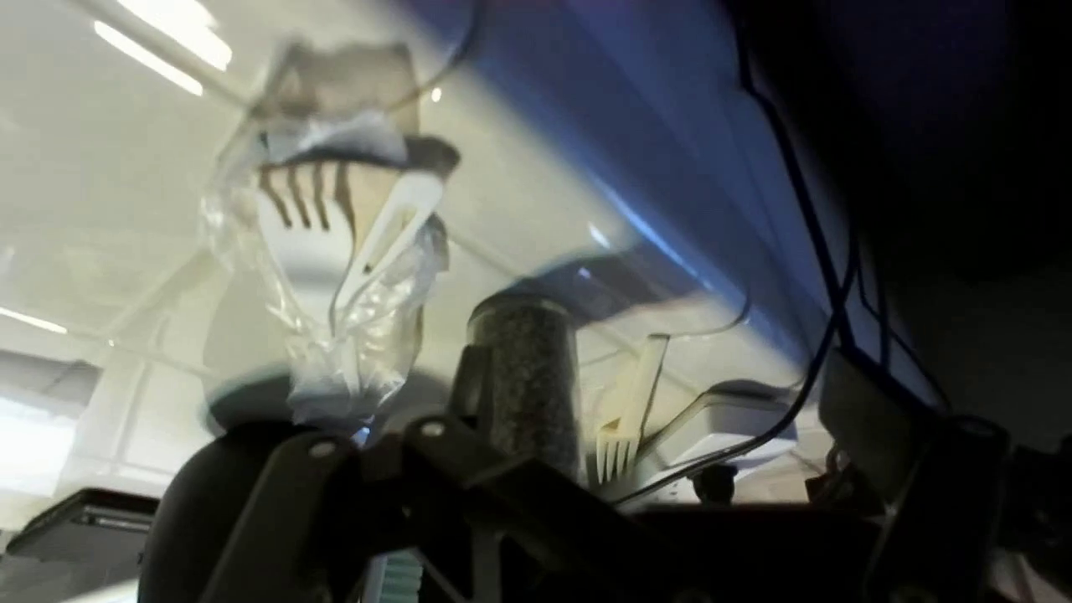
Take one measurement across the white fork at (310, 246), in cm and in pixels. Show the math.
Real span ~ 2.6 cm
Endpoints: (269, 251), (353, 241)
Apparent span = sqrt((353 - 269)**2 + (251 - 241)**2) = 85 px
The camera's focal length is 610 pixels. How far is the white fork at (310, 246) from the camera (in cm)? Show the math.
Distance from the camera = focal length * real span / apparent span = 610 * 2.6 / 85 = 18.7 cm
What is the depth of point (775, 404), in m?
0.296
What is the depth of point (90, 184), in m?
0.165
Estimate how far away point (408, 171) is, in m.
0.161
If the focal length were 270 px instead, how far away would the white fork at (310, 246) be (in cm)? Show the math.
Distance from the camera = focal length * real span / apparent span = 270 * 2.6 / 85 = 8.3 cm
